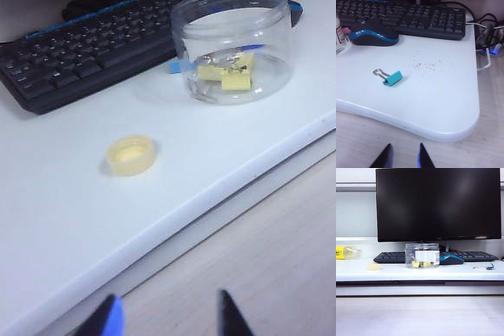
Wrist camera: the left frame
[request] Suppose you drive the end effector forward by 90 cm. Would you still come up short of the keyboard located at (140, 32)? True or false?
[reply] false
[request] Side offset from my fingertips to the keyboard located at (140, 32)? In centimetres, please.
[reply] left by 6.9 cm
